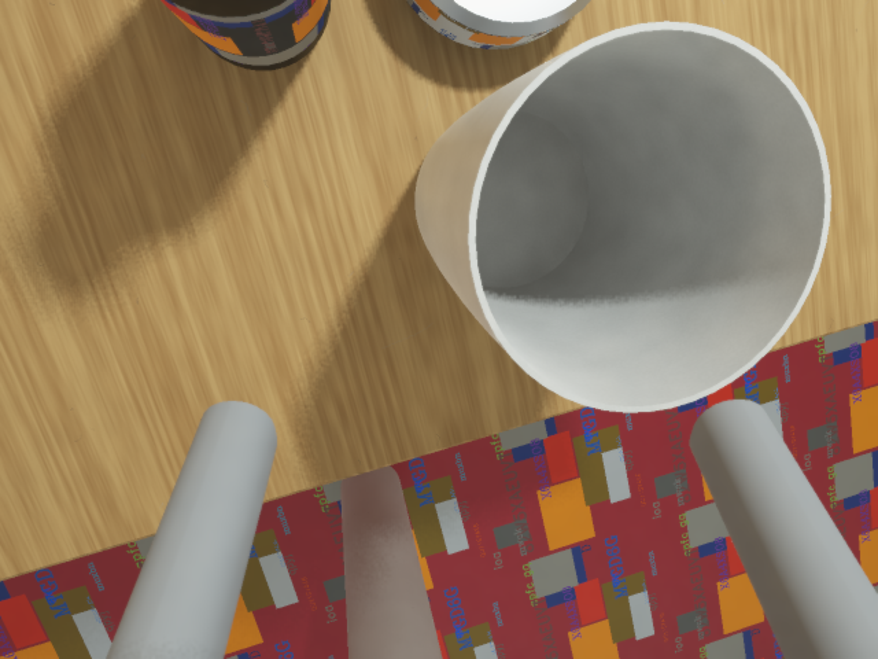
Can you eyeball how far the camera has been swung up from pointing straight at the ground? 17 degrees
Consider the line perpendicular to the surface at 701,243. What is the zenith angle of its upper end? 88 degrees
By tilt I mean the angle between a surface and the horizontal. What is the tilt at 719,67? 90 degrees
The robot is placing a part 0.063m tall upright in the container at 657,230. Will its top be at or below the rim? yes
